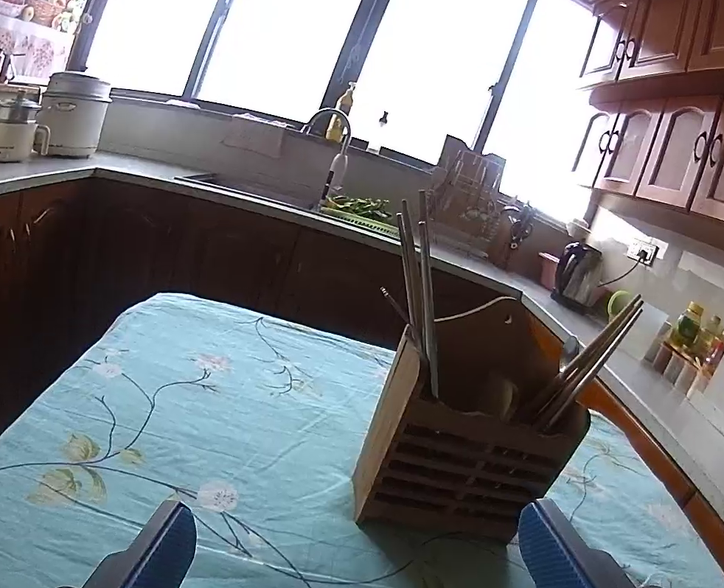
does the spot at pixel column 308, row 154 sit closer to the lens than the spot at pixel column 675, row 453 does No
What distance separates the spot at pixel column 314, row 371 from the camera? Around 52.0 cm.
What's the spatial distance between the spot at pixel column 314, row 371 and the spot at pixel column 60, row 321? Best guess: 118.9 cm.
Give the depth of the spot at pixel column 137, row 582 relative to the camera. The spot at pixel column 137, row 582 sits about 6.6 cm away.
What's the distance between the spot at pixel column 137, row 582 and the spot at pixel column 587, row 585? About 8.8 cm.
